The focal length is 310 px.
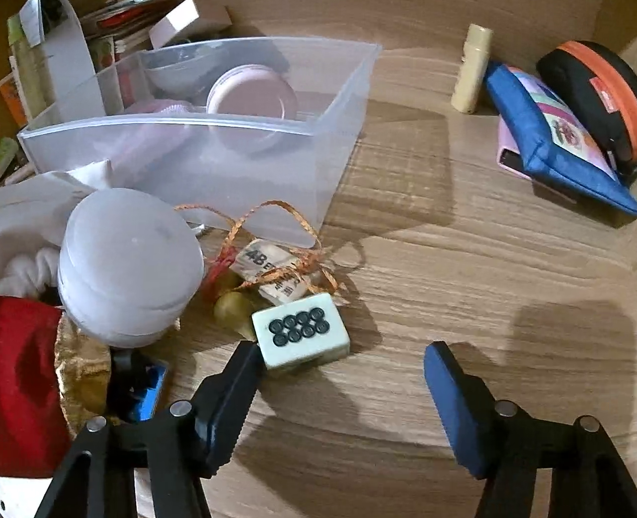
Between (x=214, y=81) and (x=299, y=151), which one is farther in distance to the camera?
(x=214, y=81)

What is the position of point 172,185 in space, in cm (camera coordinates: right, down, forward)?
(-8.0, -4.0, 15.1)

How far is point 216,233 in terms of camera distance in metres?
0.168

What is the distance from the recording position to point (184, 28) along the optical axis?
0.778 feet

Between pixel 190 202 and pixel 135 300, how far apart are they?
0.248 ft

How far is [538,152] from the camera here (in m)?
0.153

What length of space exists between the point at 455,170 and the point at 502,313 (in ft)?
0.395

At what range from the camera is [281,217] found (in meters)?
0.148

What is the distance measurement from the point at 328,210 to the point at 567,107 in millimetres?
229

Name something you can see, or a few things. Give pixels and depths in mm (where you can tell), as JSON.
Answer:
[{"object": "pink tin", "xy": [252, 98], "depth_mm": 165}, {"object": "frosted round container", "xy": [127, 264], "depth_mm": 102}, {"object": "blue pouch", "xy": [546, 149], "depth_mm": 149}, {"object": "orange ribbon", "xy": [313, 257], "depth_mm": 151}, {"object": "orange-and-black case", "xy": [600, 89]}, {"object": "mahjong tile", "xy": [302, 330], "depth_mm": 114}]

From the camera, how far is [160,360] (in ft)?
0.399

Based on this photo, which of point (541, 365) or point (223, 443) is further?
point (541, 365)

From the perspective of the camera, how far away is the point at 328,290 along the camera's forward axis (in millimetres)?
144

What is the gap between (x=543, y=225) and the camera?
0.174 m

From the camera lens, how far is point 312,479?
0.303 feet

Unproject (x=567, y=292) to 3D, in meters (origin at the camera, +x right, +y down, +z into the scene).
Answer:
(0.149, 0.019, 0.140)

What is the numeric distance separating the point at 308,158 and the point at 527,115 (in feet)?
0.578

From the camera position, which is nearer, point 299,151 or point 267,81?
point 299,151
